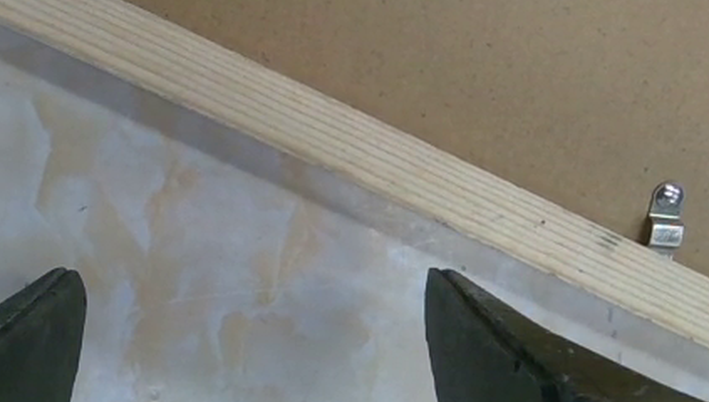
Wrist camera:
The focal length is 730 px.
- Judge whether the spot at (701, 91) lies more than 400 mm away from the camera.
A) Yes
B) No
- B
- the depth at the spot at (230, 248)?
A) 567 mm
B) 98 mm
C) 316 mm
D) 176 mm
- D
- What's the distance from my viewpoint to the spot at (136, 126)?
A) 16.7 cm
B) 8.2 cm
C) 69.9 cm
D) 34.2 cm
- A
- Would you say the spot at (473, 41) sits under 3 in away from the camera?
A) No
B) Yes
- A
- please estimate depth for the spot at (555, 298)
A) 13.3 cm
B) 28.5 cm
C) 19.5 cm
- C
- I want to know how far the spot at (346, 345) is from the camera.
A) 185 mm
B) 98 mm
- A
